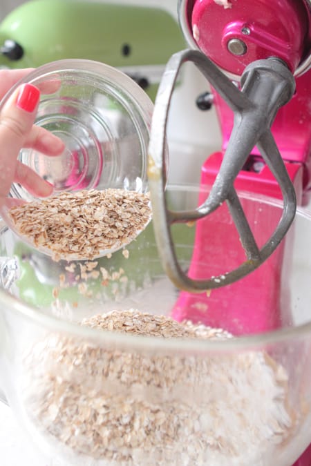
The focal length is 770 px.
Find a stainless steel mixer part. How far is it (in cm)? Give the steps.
Pixel: (241, 143)
Edge pixels: (200, 290), (247, 66)
Apparent size = √((247 − 200)² + (290 − 66)²) = 229 px
Real size ≈ 15.5 cm
Distance from the camera = focal length × real size ÷ apparent size = 770 × 15.5 ÷ 229 = 52.1 cm
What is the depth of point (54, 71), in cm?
63.8
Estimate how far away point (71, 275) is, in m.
0.691
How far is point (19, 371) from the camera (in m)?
0.556
